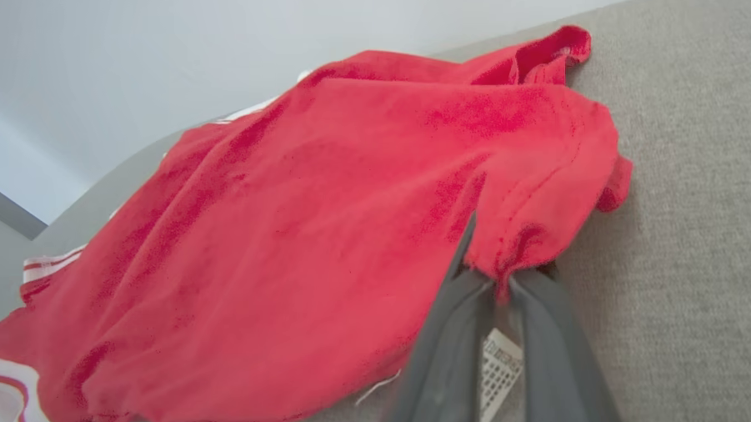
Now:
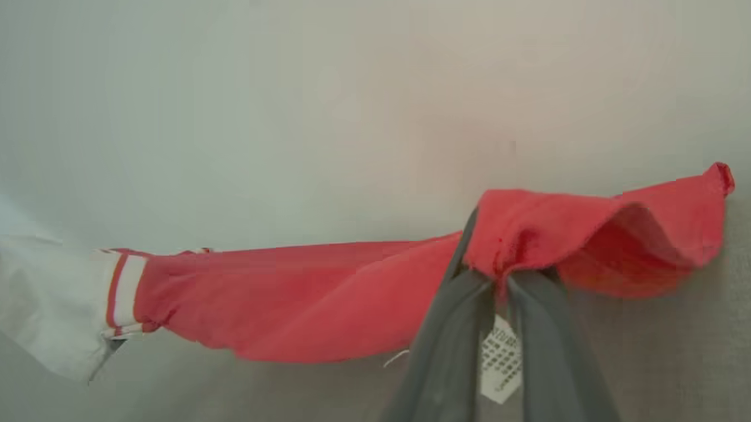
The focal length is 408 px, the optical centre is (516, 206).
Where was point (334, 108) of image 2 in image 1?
out of view
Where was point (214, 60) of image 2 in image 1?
out of view
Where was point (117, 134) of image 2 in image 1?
out of view
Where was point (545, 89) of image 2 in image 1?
out of view
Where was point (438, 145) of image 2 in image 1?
out of view
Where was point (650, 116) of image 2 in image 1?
out of view
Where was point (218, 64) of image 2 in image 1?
out of view
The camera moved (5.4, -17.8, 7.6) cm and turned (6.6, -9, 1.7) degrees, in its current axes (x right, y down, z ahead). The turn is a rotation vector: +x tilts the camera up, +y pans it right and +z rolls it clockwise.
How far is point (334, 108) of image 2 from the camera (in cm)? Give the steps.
Same point in image 1: out of view, so can't triangulate
Depth by eye ≈ 46.9 cm
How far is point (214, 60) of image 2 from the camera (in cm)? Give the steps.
Same point in image 1: out of view, so can't triangulate
Depth by eye ≈ 46.7 cm
